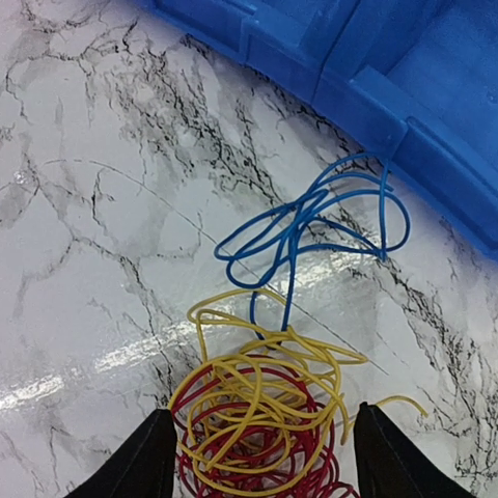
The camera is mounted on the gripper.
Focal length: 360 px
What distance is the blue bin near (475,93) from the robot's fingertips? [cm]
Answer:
Looks like 22.4 centimeters.
